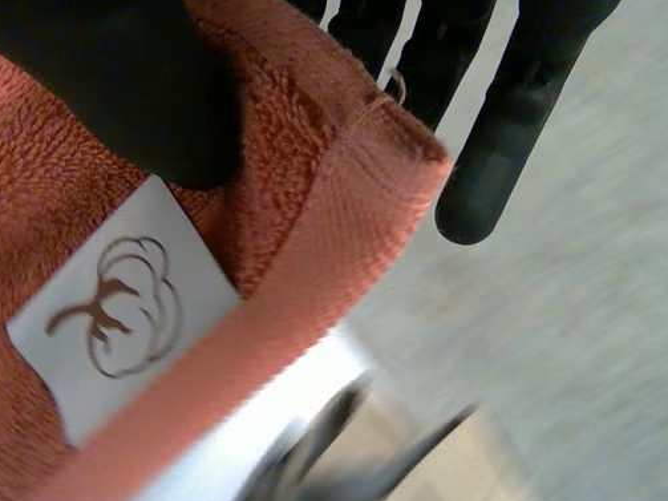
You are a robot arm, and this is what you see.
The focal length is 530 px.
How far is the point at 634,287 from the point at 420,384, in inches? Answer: 10.1 inches
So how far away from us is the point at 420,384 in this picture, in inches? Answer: 25.5 inches
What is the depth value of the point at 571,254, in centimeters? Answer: 56.1 centimeters
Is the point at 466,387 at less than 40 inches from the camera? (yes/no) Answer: Yes
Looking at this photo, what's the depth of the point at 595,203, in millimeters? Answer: 543 millimeters
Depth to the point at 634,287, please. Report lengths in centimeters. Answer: 55.1 centimeters
